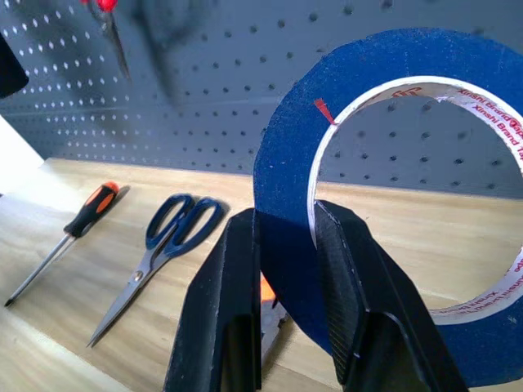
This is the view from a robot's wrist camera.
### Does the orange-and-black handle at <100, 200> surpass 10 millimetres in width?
yes

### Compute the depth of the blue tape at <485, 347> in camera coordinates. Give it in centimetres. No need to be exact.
9 centimetres

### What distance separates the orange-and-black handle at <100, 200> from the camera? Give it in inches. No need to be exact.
17 inches

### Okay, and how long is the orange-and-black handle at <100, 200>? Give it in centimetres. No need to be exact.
9 centimetres

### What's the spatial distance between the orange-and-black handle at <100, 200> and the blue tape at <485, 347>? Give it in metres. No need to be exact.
0.44 metres

